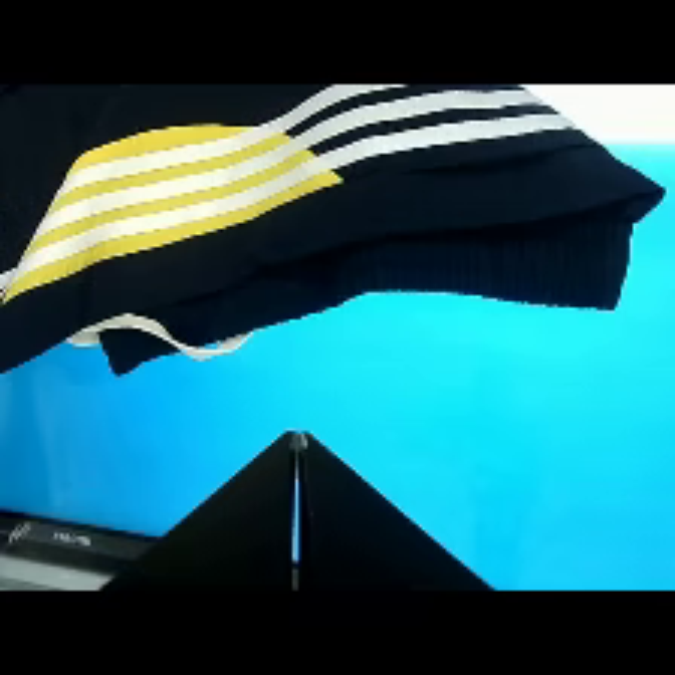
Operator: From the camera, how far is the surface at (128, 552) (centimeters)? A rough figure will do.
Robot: 49 centimeters
